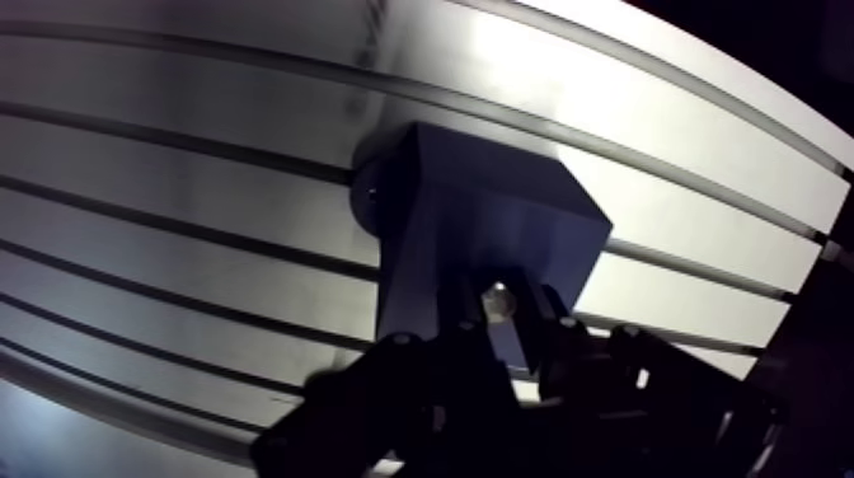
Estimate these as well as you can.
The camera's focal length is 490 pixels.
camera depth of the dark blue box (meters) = 0.166
